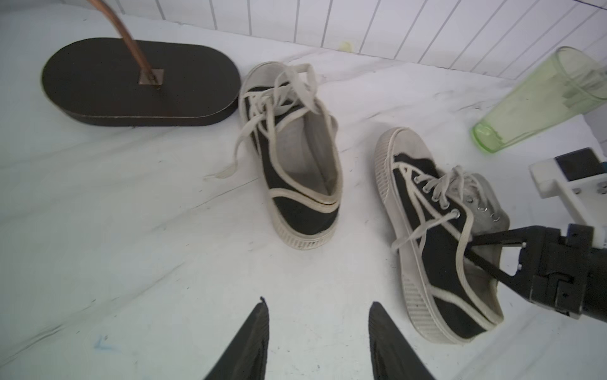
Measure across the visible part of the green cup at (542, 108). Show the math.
Actual span ≈ 7.6 cm
Edges: (528, 75), (550, 127)
Span in pixels = √((550 - 528)² + (127 - 75)²) = 56 px
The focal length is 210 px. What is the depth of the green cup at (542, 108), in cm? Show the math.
Depth = focal length · actual span / span in pixels = 210 · 7.6 / 56 = 28.5 cm
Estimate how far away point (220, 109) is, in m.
0.28
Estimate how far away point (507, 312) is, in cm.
28.3
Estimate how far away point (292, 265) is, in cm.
24.5
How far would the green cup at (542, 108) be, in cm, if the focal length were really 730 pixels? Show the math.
Depth = focal length · actual span / span in pixels = 730 · 7.6 / 56 = 99.1 cm
